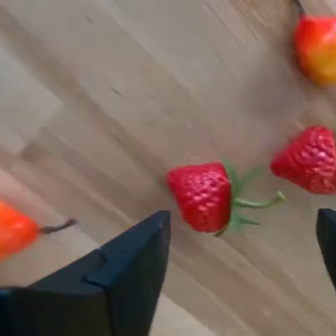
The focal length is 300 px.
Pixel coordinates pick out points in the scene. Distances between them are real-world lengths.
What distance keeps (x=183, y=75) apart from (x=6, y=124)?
0.086 m

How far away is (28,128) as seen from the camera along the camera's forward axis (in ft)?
0.508

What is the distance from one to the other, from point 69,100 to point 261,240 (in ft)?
0.392

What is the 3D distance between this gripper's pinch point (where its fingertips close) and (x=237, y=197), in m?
0.037

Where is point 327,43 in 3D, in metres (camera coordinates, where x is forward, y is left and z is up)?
(0.118, -0.067, 0.053)

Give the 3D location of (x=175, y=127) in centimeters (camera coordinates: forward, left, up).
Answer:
(15.0, -0.4, 2.0)

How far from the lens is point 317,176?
0.407 ft

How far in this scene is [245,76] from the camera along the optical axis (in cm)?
14.4

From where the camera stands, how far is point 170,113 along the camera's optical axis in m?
0.149

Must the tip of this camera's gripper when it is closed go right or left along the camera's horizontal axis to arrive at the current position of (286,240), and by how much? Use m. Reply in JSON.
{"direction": "right", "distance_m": 0.035}

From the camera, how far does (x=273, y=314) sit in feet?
0.537

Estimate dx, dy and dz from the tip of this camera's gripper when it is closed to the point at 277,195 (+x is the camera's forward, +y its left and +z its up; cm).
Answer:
(4.2, -2.6, 0.4)

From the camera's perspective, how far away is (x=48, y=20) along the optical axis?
146mm

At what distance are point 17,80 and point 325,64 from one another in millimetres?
139

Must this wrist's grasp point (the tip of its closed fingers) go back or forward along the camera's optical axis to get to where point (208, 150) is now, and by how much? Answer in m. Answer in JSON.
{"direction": "forward", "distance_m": 0.045}

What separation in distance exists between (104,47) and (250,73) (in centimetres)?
7.0

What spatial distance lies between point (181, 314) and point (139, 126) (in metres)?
0.104

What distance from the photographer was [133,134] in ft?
0.499

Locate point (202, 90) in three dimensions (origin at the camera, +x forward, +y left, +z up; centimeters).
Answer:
(14.6, -1.7, 3.8)

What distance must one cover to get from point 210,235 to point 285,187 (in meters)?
0.047

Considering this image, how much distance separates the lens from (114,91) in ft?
0.490

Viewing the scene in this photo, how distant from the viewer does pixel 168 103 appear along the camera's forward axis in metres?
0.148
